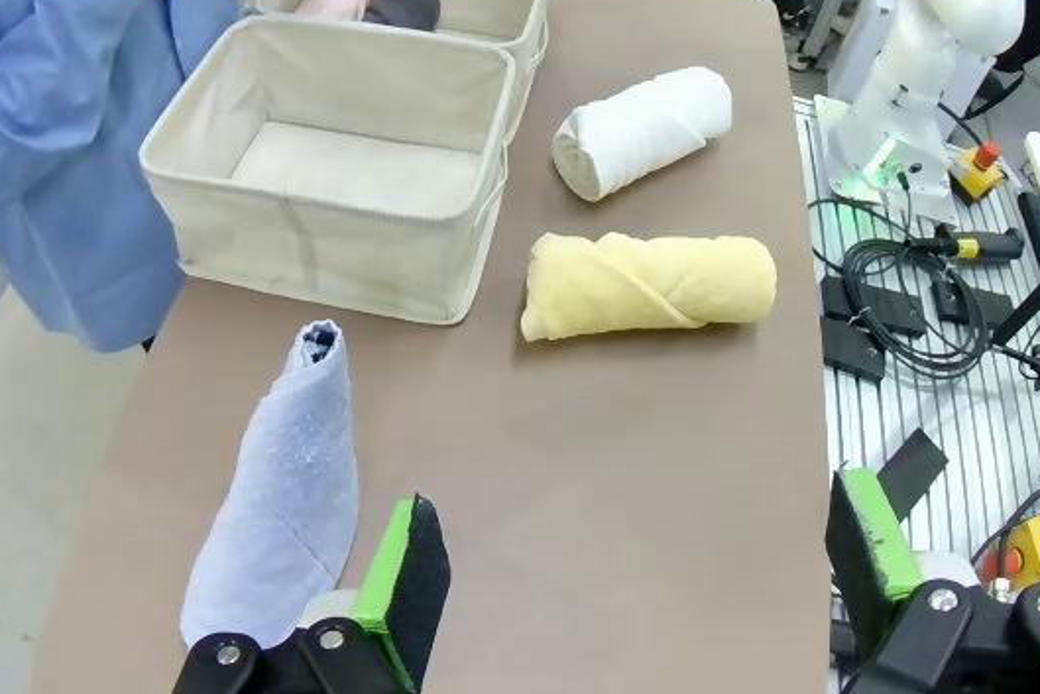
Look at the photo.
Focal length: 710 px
Sweeping a ruler's edge top-to-bottom across the picture, which object does it meet first, the yellow roll at column 616, row 284 or the white roll at column 626, row 136?
the white roll
In standard image coordinates, where y grows downward, which of the yellow roll at column 616, row 284 or the white roll at column 626, row 136 has the larger y value?
the yellow roll
